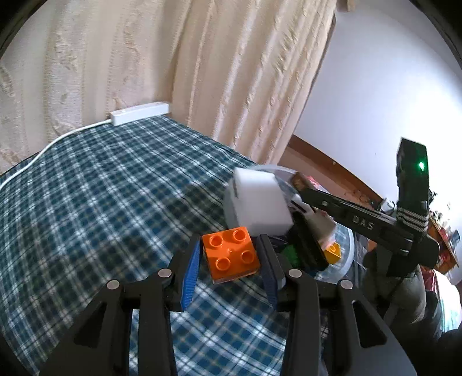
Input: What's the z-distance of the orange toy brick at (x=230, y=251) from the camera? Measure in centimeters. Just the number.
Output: 10.7
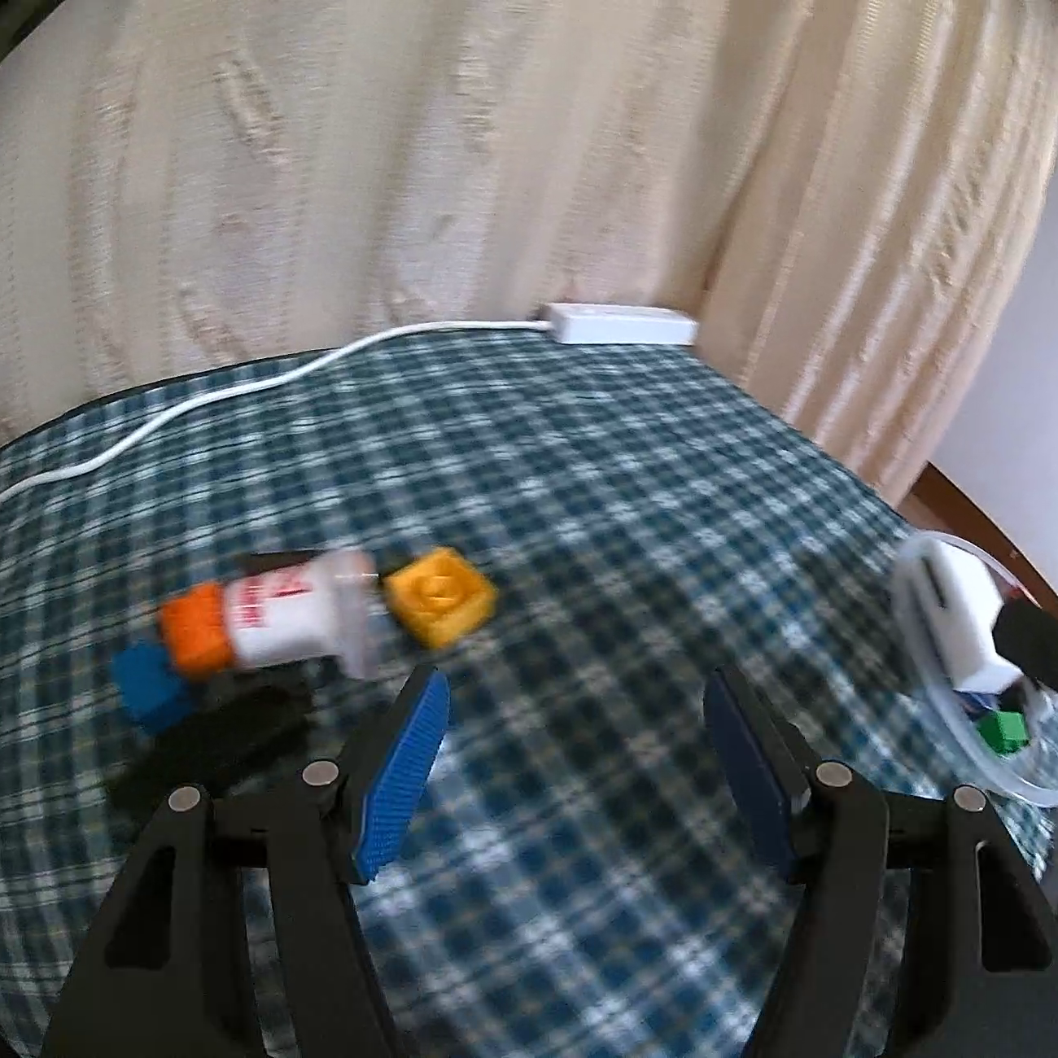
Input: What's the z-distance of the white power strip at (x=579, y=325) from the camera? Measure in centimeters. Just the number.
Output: 44.4
